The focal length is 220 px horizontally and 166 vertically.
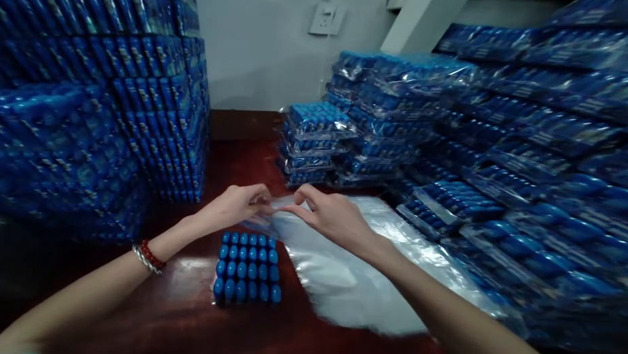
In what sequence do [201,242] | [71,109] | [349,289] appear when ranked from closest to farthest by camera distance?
1. [71,109]
2. [349,289]
3. [201,242]

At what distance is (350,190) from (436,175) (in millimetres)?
221

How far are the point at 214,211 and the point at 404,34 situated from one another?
0.834 m

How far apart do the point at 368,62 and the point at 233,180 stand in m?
0.577

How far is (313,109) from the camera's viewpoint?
2.028 ft

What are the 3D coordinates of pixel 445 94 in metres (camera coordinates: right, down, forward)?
(0.254, -0.227, 0.565)

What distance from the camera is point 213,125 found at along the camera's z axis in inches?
36.69

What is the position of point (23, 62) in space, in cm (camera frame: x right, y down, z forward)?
(-41.9, -23.1, 19.2)

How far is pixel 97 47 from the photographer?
0.228m

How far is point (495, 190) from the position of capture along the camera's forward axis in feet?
2.075

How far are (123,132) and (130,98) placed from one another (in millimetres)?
91

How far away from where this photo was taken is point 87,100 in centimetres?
22.2

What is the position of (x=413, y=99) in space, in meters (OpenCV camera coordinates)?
(0.199, -0.224, 0.565)

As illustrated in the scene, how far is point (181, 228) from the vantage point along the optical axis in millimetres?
236

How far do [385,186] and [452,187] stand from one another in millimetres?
167

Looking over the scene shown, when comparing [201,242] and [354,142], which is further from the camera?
[354,142]

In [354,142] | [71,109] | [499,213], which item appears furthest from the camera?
[354,142]

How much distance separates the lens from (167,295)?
0.352 m

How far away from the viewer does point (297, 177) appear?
0.698 m

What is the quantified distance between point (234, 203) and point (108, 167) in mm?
250

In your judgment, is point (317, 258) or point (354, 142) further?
point (354, 142)

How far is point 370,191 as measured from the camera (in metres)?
0.815

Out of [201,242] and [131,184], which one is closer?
[131,184]
